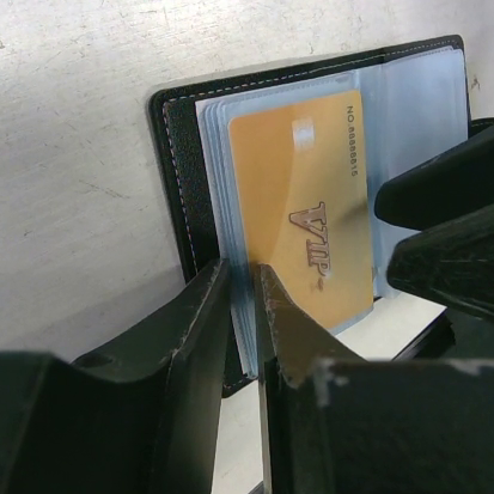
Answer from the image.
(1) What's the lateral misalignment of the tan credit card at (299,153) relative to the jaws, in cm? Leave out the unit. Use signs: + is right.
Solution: 1.9
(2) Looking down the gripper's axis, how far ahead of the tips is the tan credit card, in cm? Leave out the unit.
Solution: 3.3
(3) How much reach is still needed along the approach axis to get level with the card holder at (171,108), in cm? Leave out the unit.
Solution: 2.7
